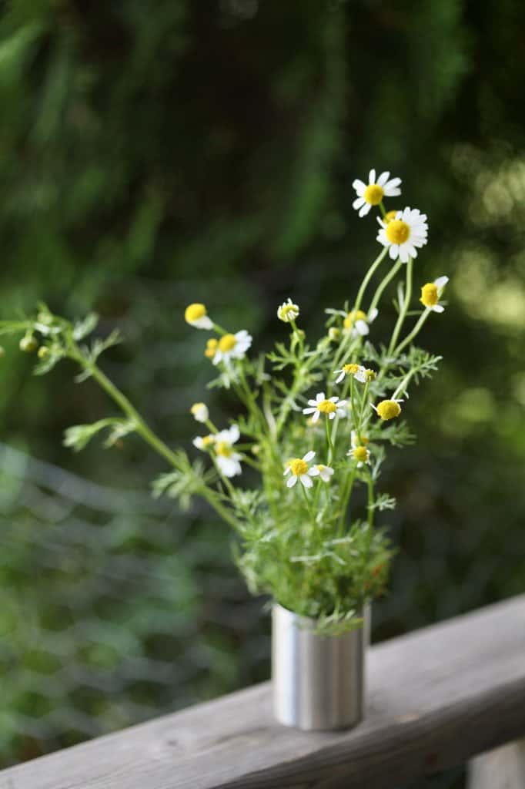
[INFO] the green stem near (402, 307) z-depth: 62 centimeters
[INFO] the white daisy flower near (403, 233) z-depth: 58 centimeters
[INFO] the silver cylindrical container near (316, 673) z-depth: 71 centimeters
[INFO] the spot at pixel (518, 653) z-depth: 83 centimeters
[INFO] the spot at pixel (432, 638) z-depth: 85 centimeters
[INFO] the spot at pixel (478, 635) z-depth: 86 centimeters
